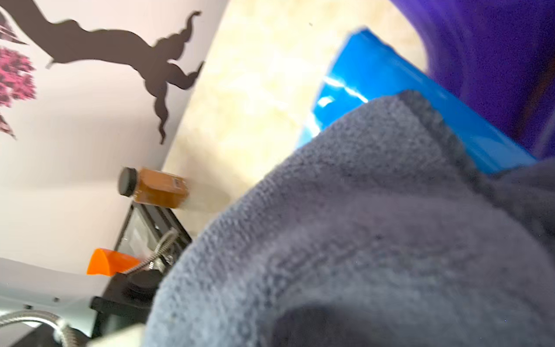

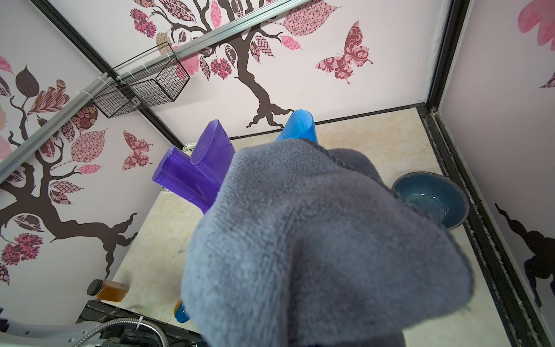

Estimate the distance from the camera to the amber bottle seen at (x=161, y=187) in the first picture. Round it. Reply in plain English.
I'd say 45 cm.
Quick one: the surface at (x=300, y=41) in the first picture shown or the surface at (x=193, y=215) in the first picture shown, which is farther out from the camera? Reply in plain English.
The surface at (x=193, y=215) in the first picture shown is more distant.
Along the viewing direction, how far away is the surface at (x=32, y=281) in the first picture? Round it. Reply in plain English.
Somewhere near 27 cm.
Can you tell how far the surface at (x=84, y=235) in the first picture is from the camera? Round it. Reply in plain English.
It's about 58 cm away.
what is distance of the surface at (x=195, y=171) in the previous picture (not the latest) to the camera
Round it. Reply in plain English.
The surface at (x=195, y=171) in the previous picture (not the latest) sits about 49 cm away.
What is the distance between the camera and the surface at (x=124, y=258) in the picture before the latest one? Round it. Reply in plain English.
Estimated at 50 cm.
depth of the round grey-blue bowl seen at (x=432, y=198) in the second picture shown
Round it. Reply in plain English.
49 cm or so.
